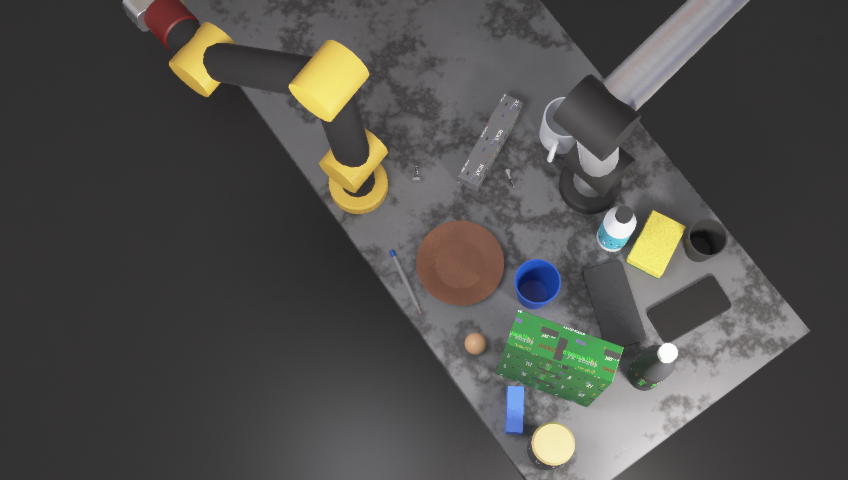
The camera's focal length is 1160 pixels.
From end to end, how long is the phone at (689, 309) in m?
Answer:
Approx. 0.15m.
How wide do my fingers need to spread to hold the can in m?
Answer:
Approx. 0.08m.
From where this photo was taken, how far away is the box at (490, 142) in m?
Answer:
Approx. 2.21m.
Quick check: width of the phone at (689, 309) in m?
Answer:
Approx. 0.07m.
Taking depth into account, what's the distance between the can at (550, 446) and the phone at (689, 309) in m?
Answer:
Approx. 0.39m.
